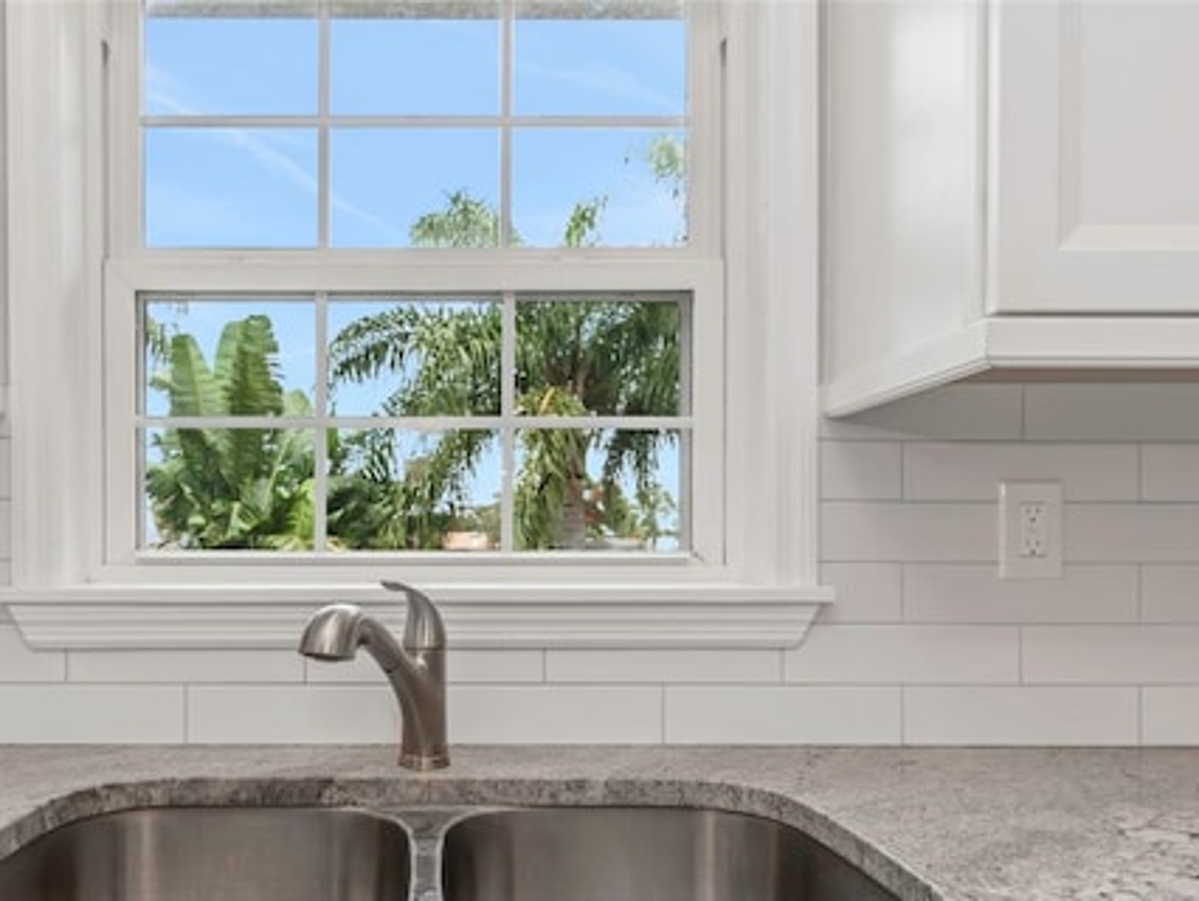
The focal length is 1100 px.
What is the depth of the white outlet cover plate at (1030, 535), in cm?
136.4
